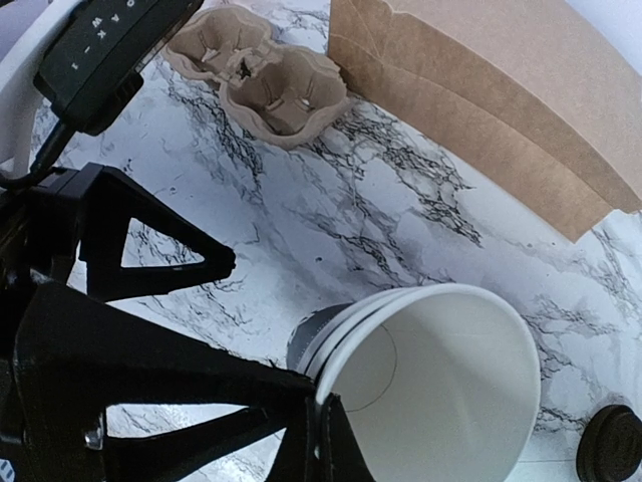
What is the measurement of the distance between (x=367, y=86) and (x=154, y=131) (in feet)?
0.704

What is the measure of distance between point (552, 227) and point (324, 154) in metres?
0.238

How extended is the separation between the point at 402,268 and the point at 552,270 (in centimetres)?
15.6

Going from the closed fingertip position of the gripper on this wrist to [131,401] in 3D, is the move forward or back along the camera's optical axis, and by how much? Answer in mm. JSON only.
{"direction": "back", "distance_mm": 41}

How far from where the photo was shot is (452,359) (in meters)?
0.129

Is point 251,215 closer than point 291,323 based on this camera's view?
No

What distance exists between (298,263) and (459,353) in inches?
6.55

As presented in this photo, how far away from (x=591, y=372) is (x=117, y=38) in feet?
1.340

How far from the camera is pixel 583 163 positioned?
0.210 meters

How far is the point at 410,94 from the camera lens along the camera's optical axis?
286mm

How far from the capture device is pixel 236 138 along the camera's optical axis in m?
0.310

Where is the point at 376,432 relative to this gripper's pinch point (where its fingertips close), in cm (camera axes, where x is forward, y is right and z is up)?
(4.6, 2.8, -3.7)

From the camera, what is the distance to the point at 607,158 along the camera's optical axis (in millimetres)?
183

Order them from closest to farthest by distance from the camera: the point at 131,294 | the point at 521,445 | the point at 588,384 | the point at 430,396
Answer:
1. the point at 521,445
2. the point at 430,396
3. the point at 131,294
4. the point at 588,384

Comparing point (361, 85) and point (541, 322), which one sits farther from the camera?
point (361, 85)

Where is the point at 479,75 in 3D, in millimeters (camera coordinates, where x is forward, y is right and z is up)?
(218, 124, 120)

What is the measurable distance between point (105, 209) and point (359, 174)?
0.215 meters

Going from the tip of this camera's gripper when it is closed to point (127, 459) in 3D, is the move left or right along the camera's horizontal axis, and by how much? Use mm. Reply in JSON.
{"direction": "left", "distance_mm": 49}

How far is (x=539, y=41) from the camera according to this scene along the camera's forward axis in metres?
0.219

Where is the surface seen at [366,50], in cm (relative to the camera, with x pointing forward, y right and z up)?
(27.1, 4.7, 16.4)

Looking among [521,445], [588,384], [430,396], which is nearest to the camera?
[521,445]

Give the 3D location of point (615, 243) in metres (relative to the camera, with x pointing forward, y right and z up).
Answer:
(0.286, 0.340, -0.006)

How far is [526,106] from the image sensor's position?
0.209 metres

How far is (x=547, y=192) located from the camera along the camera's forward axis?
0.881 ft

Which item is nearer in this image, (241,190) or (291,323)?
(291,323)

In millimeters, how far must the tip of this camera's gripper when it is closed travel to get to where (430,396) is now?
69

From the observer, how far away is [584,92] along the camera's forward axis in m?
0.201
